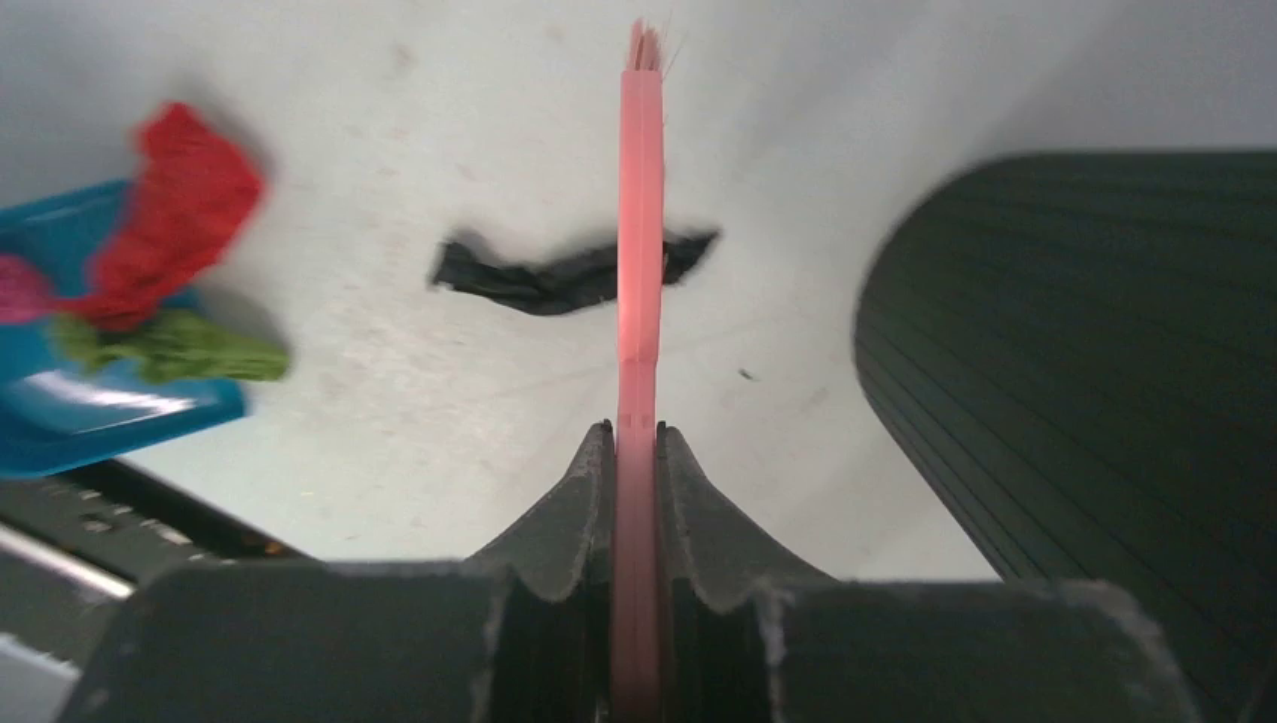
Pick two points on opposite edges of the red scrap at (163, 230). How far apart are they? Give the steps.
Real size ≈ 10.3 cm
Endpoints: (112, 330), (214, 135)
Size in the image = √((214 - 112)² + (330 - 135)²) = 220 px
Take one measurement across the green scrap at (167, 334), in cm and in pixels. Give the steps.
Real size ≈ 3.5 cm
Endpoints: (167, 309), (169, 381)
Size in the image = √((169 - 167)² + (381 - 309)²) = 72 px
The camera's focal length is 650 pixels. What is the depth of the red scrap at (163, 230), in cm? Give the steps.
Depth = focal length · real size / size in the image = 650 · 10.3 / 220 = 30.4 cm
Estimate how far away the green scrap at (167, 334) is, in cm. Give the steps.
Depth = focal length · real size / size in the image = 650 · 3.5 / 72 = 31.6 cm
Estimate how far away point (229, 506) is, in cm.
37.2
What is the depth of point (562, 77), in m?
0.31
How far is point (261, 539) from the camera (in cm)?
39.0
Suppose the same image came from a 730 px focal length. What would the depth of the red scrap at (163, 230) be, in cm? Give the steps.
Depth = focal length · real size / size in the image = 730 · 10.3 / 220 = 34.2 cm
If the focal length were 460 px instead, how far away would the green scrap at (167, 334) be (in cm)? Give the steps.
Depth = focal length · real size / size in the image = 460 · 3.5 / 72 = 22.4 cm
